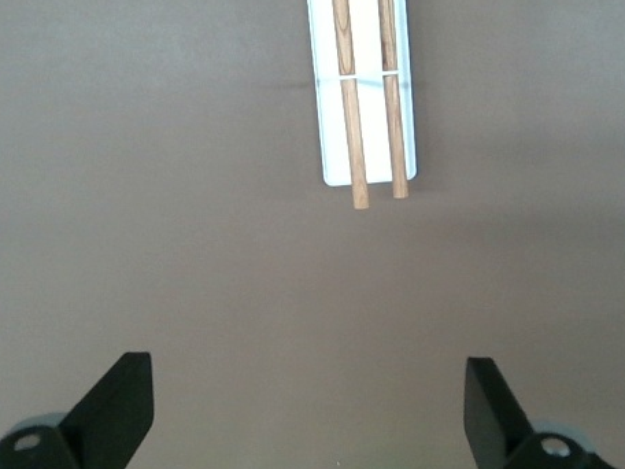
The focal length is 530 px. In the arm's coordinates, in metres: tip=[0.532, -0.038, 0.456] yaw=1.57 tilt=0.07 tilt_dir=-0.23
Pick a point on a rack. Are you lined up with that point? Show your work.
Rack: pixel (365, 63)
Spot straight below the gripper: (340, 180)
Offset right in the image: about 0.029 m
Offset up in the image: about 0.127 m
Image right, in the arm's axes = (cos(yaw), sin(yaw)) = (cos(1.57), sin(1.57)) = (0.001, 1.000)
Image up, in the arm's axes = (-sin(yaw), cos(yaw)) = (-1.000, 0.001)
Move = offset right * image right + offset up * image up = 0.029 * (0.001, 1.000) + 0.127 * (-1.000, 0.001) = (-0.127, 0.029) m
New position = tip + move = (0.532, -0.038) + (-0.127, 0.029) = (0.405, -0.009) m
Distance to move = sqrt((-0.127)^2 + 0.029^2) = 0.130 m
Lined up (within 0.02 m)? 0.130 >= 0.02, so no
